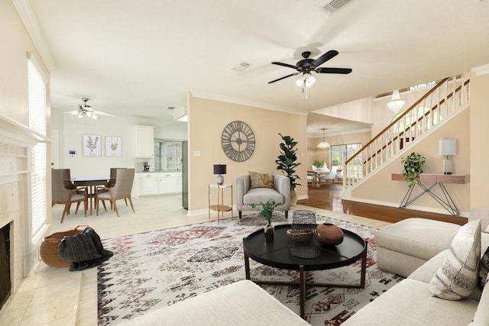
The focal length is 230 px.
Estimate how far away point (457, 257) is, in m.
1.09
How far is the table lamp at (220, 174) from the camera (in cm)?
430.9
